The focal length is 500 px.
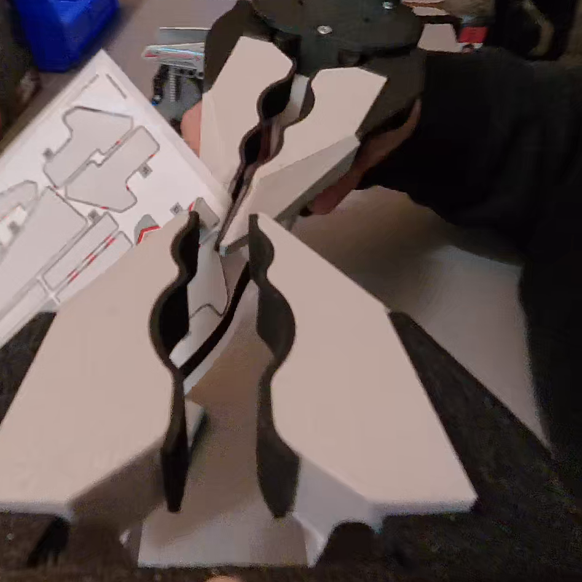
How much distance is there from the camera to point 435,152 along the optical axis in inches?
12.20

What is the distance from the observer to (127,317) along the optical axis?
0.091 meters

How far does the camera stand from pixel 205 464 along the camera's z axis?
0.254 meters

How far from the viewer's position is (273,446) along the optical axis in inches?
2.99

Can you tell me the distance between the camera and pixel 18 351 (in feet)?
0.267

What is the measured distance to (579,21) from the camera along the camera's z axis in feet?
7.832

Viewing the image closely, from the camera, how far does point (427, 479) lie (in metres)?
0.071

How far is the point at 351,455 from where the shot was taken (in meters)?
0.073

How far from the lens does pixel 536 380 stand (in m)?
0.305

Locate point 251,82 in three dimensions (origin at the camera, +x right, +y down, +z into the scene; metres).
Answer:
(-0.017, -0.080, 0.184)
